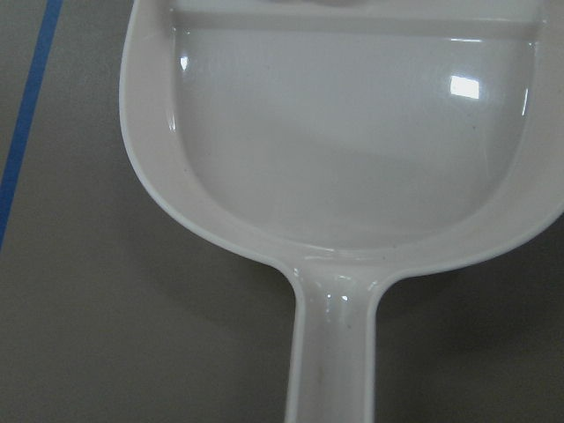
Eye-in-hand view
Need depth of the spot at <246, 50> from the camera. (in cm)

24.0

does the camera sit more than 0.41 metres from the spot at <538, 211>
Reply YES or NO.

NO

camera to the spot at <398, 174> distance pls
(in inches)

8.8

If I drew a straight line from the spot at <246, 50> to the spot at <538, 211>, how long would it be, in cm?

17.4

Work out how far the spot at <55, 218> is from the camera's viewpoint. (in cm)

23.8

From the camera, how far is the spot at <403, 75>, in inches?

9.1

